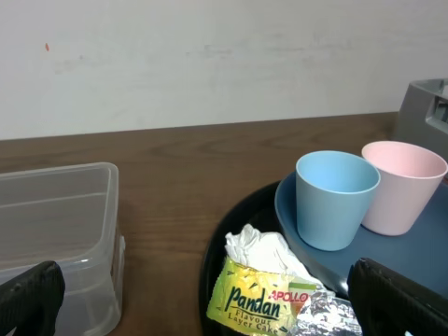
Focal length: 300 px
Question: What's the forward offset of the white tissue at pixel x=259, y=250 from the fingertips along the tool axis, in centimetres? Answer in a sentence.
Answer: The forward offset of the white tissue at pixel x=259, y=250 from the gripper's fingertips along the gripper's pointing direction is 14.2 centimetres.

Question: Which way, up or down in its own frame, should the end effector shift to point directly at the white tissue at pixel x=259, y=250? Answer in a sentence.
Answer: In the gripper frame, pointing straight at the white tissue at pixel x=259, y=250 requires the gripper to move down.

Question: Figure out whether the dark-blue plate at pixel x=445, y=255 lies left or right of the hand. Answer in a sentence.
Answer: To line up with the dark-blue plate at pixel x=445, y=255, the gripper must shift right.

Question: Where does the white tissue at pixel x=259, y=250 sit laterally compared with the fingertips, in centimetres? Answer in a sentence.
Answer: The arm's lateral step to align the jaws with the white tissue at pixel x=259, y=250 is 4.7 centimetres right.

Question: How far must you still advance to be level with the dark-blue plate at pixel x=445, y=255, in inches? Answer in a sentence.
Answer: Projected onto the approach axis, the distance from the fingertips to the dark-blue plate at pixel x=445, y=255 comes to 6.2 inches.

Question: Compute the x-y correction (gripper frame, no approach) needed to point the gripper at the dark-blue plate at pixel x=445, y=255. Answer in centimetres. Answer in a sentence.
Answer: The sideways and vertical offset from the gripper's axis to the dark-blue plate at pixel x=445, y=255 is 23.6 centimetres right and 13.6 centimetres down.

